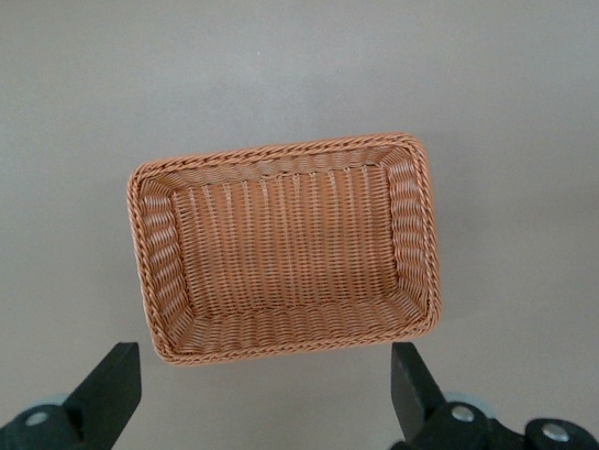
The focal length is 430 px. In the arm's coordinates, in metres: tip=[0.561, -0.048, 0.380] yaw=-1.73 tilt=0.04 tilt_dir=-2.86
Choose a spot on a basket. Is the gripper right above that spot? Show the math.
Basket: pixel (280, 153)
Going straight down, the gripper lands at: (280, 203)
Offset right in the picture ~ 0.002 m
Offset up in the picture ~ 0.064 m
Picture right, in the arm's axes = (cos(yaw), sin(yaw)) = (cos(-1.73), sin(-1.73)) = (-0.159, -0.987)
Picture up, in the arm's axes = (-sin(yaw), cos(yaw)) = (0.987, -0.159)
Move = offset right * picture right + offset up * picture up = 0.002 * (-0.159, -0.987) + 0.064 * (0.987, -0.159) = (0.063, -0.012) m
Target = tip + move = (0.561, -0.048) + (0.063, -0.012) = (0.624, -0.060) m
Length of the move = sqrt(0.063**2 + (-0.012)**2) = 0.064 m
Lined up (within 0.02 m)? 0.064 >= 0.02, so no
